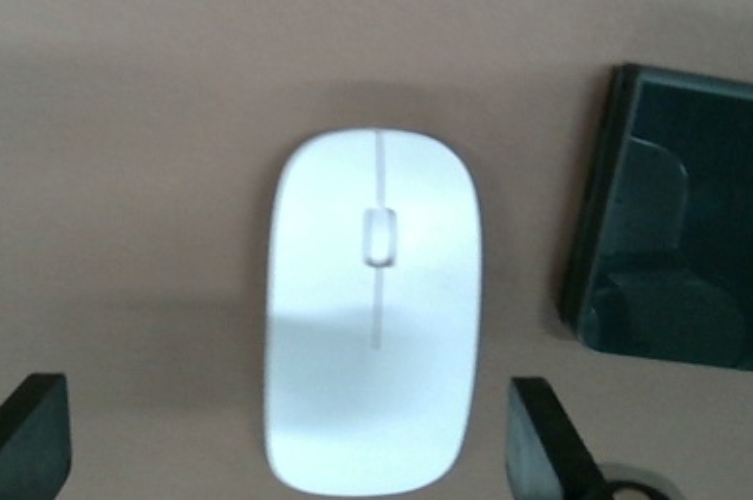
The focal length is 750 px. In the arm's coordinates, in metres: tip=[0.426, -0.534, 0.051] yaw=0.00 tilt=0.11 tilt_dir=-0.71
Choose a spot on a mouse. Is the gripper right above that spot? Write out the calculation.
Mouse: pixel (374, 287)
Going straight down, the gripper lands at: (285, 350)
Gap right in the image ≈ 0.024 m
Gap up in the image ≈ 0.017 m
Image right, in the arm's axes = (cos(yaw), sin(yaw)) = (cos(0.00), sin(0.00)) = (1.000, 0.000)
Image up, in the arm's axes = (-sin(yaw), cos(yaw)) = (0.000, 1.000)
Move = gap right * image right + gap up * image up = 0.024 * (1.000, 0.000) + 0.017 * (0.000, 1.000) = (0.024, 0.017) m
Goal = tip + move = (0.426, -0.534) + (0.024, 0.017) = (0.450, -0.517) m
Length of the move = sqrt(0.024^2 + 0.017^2) = 0.029 m
Lined up (within 0.02 m)? 0.029 >= 0.02, so no
